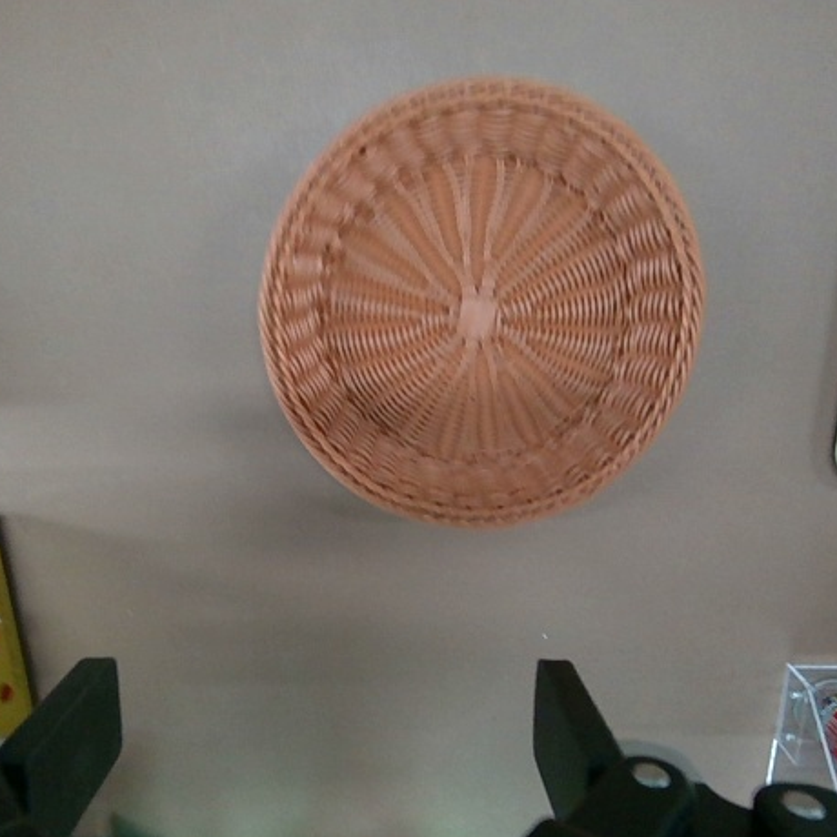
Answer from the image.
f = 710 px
how much left or right till im lined up with the basket at [481, 299]
(Unit: m)
Answer:
Right 0.083 m.
Vertically, in the gripper's view, how far is the basket at [481, 299] from the jaws' center line? (Unit: m)
Answer:
Up 0.098 m.
How far ahead of the fingertips, along the approach axis, is the basket at [481, 299]? (Unit: m)
Answer:
0.365 m.
